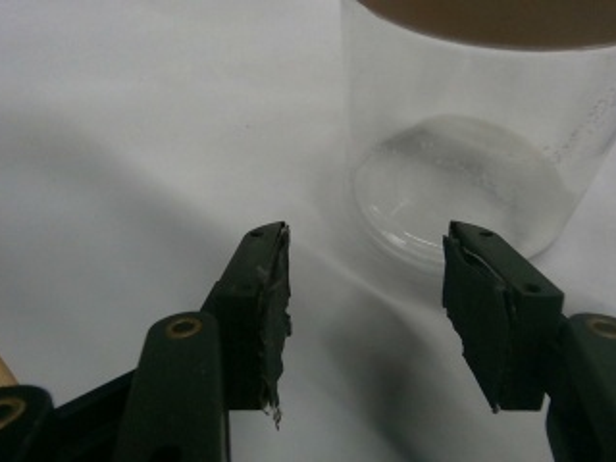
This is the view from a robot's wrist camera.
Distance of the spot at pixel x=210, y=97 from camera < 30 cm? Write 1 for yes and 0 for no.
1

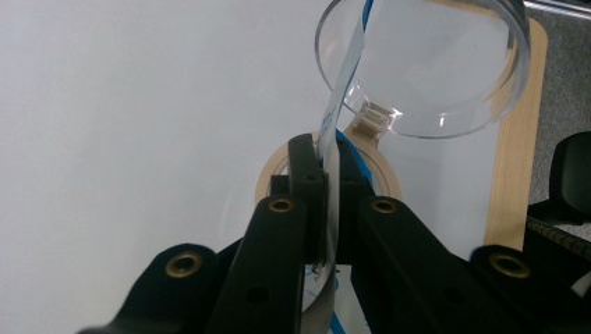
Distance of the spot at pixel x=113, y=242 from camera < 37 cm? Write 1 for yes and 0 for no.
1

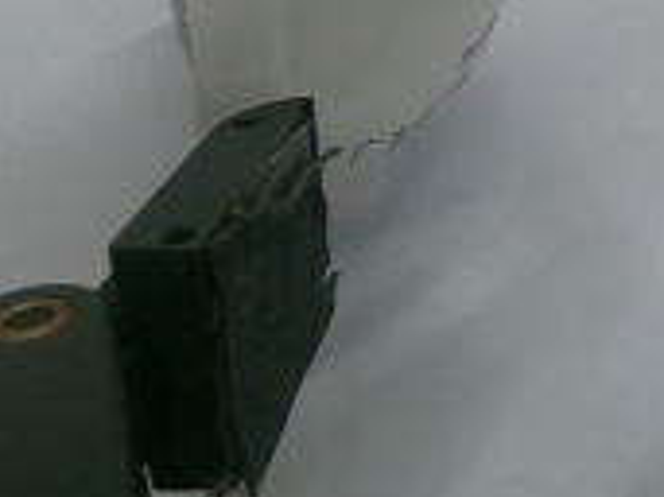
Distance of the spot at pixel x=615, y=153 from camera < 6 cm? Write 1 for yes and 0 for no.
0

